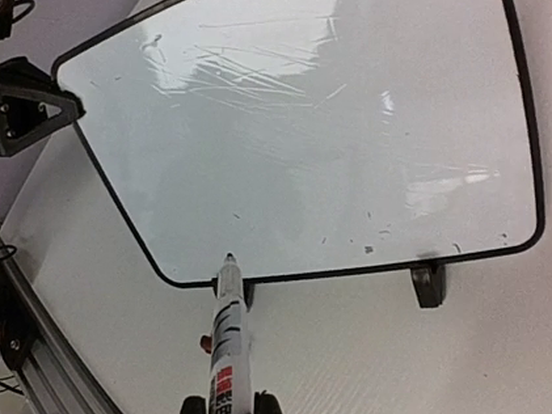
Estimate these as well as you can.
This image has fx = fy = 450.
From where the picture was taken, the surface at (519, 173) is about 9.3 in away.
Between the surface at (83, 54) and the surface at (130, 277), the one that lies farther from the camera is the surface at (130, 277).
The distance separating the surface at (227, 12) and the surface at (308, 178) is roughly 4.4 in.
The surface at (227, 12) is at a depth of 9.2 in.
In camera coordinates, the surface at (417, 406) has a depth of 10.8 in.
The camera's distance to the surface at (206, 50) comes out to 9.9 in.
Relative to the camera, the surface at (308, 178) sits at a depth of 11.1 in.
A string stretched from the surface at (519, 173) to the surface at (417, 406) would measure 6.4 in.
